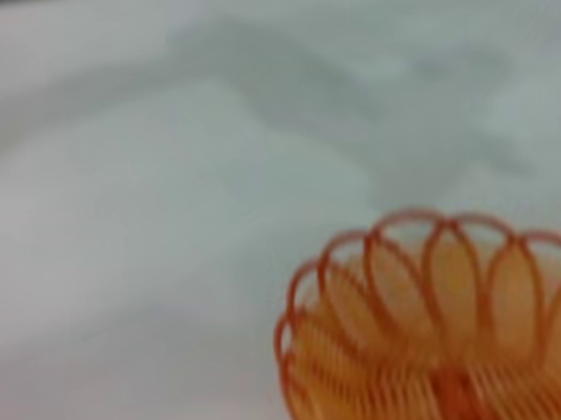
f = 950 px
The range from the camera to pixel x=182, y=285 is 48.7cm.
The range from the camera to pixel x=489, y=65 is 62.7cm.
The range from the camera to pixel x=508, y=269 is 39.9cm.
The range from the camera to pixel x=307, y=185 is 54.1cm.
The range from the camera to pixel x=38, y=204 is 56.0cm.
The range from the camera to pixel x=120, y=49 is 70.8cm.
